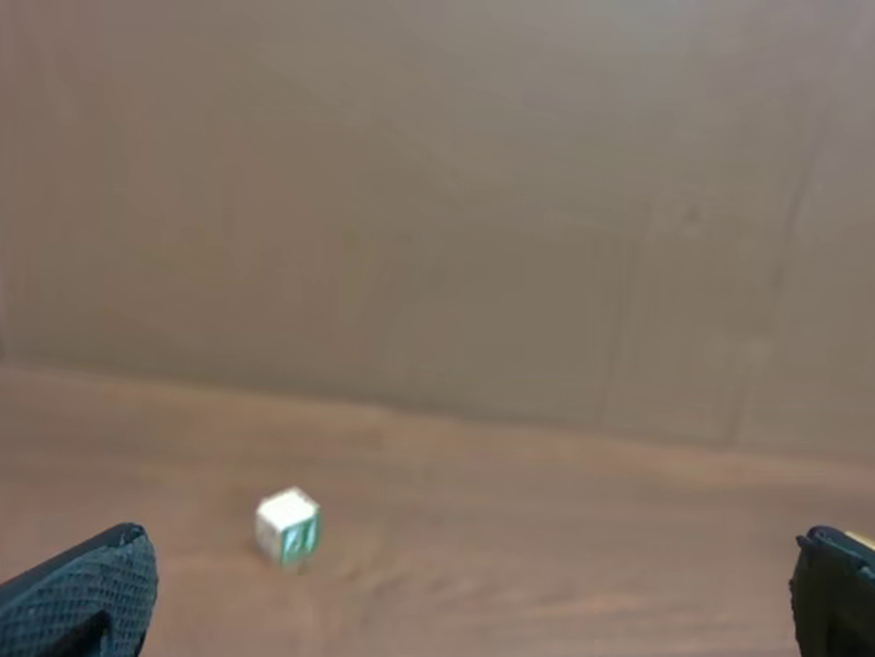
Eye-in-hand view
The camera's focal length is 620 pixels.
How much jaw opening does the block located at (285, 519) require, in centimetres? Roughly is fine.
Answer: Maybe 4 cm.
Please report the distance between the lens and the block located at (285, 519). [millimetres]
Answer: Depth: 399 mm.
